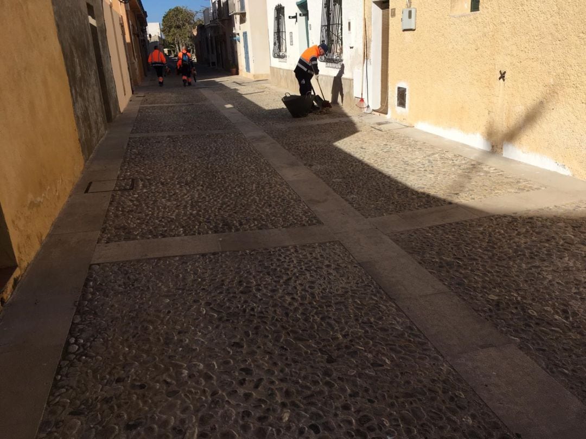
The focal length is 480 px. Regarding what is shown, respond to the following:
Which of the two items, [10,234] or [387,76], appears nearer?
[10,234]

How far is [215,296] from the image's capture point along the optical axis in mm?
3525

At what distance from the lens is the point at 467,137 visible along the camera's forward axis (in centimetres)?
769

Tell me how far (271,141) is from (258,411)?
7115 mm

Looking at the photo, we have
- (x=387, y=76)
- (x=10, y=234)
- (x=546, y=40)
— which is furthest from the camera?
(x=387, y=76)

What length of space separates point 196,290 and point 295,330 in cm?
94

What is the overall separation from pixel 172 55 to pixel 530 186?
69.9 metres

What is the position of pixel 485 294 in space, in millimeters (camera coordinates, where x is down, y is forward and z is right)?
(530, 3402, 1358)

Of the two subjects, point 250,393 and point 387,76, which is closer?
point 250,393

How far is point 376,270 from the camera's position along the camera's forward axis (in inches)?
151

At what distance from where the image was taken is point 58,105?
5945 millimetres

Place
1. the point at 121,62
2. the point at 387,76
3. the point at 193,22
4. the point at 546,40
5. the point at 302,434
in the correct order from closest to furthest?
the point at 302,434 < the point at 546,40 < the point at 387,76 < the point at 121,62 < the point at 193,22

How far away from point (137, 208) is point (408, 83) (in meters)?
6.19

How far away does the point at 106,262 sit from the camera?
412cm

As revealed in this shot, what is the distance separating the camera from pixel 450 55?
7.82 m

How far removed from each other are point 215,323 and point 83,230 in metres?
2.36

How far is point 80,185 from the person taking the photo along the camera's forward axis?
6.43 meters

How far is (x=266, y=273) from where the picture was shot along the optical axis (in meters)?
3.84

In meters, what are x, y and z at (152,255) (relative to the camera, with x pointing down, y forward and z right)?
(0.32, 4.23, -1.24)

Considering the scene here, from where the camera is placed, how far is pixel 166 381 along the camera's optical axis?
8.64 feet

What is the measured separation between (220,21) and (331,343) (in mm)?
37127

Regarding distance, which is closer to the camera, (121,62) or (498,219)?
(498,219)

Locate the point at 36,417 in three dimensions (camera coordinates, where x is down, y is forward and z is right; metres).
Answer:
(0.98, 2.38, -1.27)
